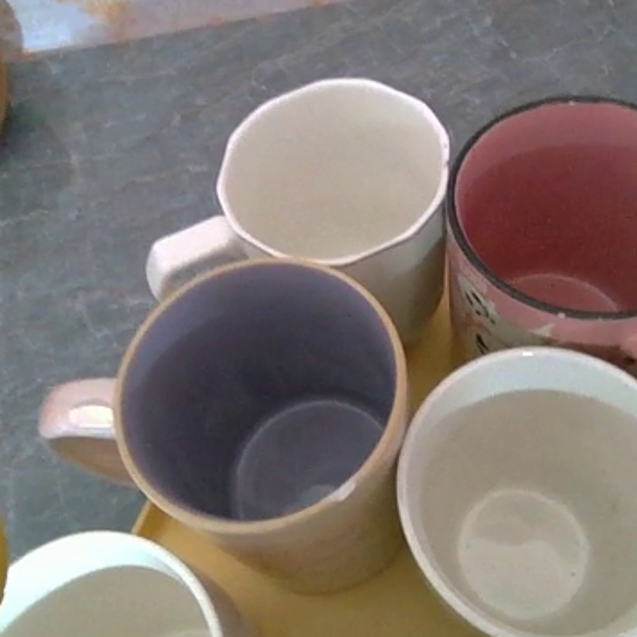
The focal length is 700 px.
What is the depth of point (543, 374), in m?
0.210
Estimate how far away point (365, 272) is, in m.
0.233
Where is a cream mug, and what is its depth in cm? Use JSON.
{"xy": [331, 178], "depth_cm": 27.5}
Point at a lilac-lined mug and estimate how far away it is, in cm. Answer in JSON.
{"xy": [260, 405], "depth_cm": 29.5}
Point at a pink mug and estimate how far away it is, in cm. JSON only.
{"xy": [591, 215], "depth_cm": 27.7}
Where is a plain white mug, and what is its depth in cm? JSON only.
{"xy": [110, 636], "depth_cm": 23.7}
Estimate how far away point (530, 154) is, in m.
0.253
